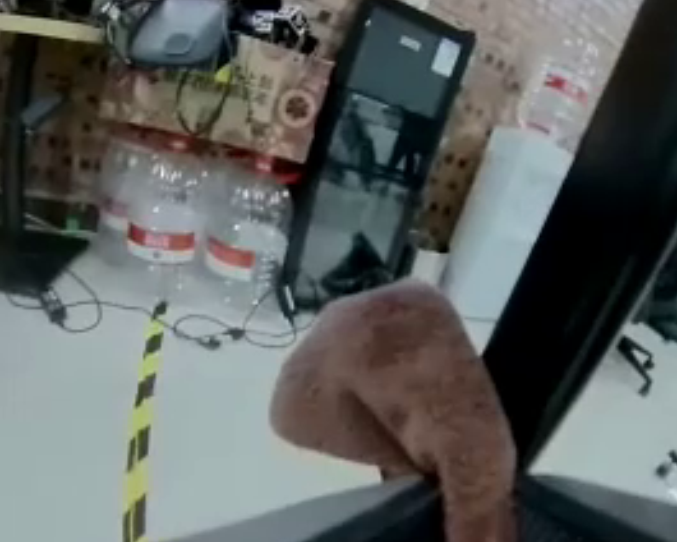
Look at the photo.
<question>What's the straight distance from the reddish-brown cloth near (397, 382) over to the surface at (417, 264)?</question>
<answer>131.6 cm</answer>
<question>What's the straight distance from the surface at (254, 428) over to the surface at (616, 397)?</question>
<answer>129.7 cm</answer>
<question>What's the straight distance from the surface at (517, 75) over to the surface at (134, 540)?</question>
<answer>185.9 cm</answer>
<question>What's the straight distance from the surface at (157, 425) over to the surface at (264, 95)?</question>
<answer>80.4 cm</answer>
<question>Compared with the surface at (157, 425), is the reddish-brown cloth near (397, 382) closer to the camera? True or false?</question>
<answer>true</answer>
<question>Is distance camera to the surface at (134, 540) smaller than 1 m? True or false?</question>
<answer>true</answer>
